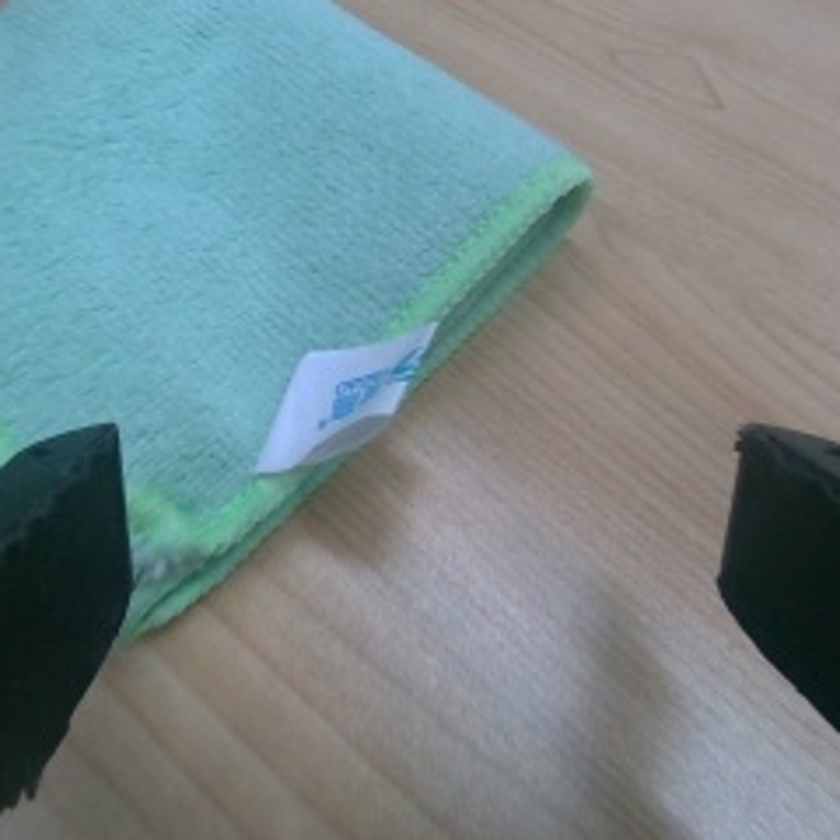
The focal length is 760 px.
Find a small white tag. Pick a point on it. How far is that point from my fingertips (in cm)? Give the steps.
Where the fingertips would meet: at (419, 463), depth ~ 11.2 cm
Small white tag: at (348, 386), depth ~ 12.1 cm
Forward = object depth - fingertip depth = 12.1 - 11.2 = 0.9 cm
Right of the fingertips ~ -1.1 cm
Down from the fingertips ~ -1.2 cm
Distance = sqrt(forward**2 + right**2 + down**2) = sqrt(0.9**2 + (-1.1)**2 + (-1.2)**2) = 1.9 cm
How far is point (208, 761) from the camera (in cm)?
11.6
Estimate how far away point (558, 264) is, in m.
0.158
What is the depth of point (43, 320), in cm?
13.7
